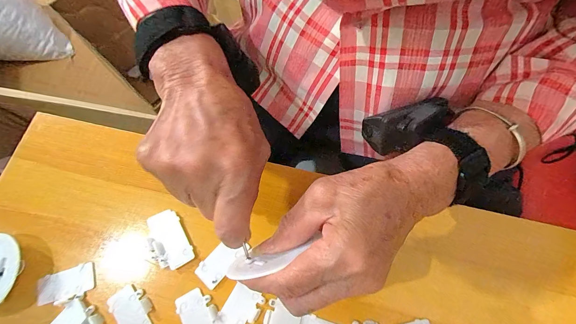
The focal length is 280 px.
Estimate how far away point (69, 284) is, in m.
0.24
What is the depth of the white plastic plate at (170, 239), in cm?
24.9
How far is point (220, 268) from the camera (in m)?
0.24
